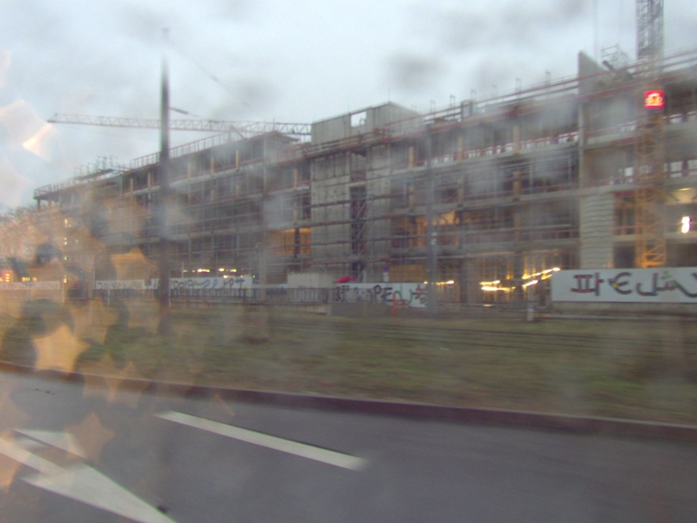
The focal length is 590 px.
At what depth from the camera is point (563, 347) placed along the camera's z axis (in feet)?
50.9

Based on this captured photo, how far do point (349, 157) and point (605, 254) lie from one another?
3084 centimetres

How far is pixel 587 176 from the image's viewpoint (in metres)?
45.9

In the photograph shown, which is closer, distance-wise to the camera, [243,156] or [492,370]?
[492,370]

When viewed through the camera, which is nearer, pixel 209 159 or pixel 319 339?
pixel 319 339

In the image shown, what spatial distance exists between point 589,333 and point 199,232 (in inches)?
2606

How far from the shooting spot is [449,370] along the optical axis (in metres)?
10.7

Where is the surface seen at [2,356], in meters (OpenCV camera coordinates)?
(-6.83, 1.83, 11.64)

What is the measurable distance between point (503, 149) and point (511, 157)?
44.4 inches

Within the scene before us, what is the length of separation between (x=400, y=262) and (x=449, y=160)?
14.3 meters

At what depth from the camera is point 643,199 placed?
42.6 m

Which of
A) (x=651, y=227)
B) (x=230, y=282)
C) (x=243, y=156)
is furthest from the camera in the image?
(x=243, y=156)

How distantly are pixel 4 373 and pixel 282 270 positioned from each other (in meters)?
62.3

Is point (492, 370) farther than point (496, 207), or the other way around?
point (496, 207)

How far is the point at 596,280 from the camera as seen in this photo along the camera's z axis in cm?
3749

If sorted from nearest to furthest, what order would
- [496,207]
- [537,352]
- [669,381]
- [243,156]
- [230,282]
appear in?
[669,381], [537,352], [496,207], [230,282], [243,156]

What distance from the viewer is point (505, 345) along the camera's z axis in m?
16.2

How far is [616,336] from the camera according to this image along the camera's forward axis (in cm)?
1925

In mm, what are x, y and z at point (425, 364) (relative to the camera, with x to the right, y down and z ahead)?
(1534, 1973, 11570)

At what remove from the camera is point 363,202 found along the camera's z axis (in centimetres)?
5801

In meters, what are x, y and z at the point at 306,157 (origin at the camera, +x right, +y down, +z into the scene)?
(-4.60, -11.28, 65.88)

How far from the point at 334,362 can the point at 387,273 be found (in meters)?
40.2

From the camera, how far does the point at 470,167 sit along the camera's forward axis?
169 ft
